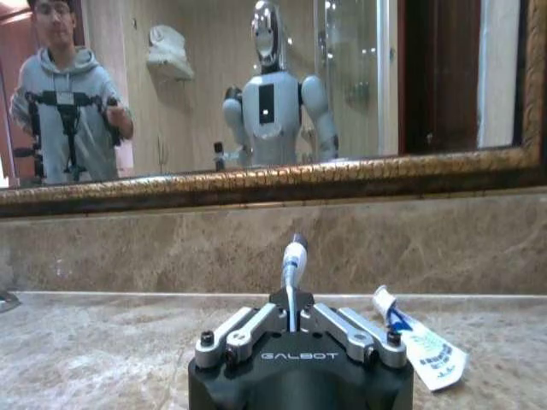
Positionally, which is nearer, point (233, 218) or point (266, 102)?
point (233, 218)

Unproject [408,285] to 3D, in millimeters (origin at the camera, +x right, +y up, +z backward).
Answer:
(226, -95, -472)

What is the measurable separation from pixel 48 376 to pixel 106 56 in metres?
2.255

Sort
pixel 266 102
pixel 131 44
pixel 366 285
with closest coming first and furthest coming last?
pixel 366 285 → pixel 266 102 → pixel 131 44

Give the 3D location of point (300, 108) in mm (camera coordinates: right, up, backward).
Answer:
(120, 372, -1333)

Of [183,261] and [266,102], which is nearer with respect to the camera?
[183,261]

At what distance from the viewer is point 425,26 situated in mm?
1397

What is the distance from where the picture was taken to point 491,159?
417 mm

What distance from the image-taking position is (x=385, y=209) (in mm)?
466

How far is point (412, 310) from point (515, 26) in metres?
0.355

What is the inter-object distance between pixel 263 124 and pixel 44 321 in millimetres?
1001

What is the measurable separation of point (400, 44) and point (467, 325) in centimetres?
138.7

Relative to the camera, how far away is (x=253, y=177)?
0.489 meters

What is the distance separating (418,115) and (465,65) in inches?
16.92

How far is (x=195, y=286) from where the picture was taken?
21.45 inches

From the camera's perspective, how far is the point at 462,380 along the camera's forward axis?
29.9cm

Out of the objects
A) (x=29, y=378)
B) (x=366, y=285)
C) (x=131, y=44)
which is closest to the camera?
(x=29, y=378)

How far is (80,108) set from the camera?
1469 mm

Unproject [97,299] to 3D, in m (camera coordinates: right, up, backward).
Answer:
(-0.359, -0.133, -0.561)

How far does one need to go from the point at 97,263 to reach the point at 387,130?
192.5 cm

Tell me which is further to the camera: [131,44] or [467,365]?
[131,44]

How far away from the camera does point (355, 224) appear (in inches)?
18.79

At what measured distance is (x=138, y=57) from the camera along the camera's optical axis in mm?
2247
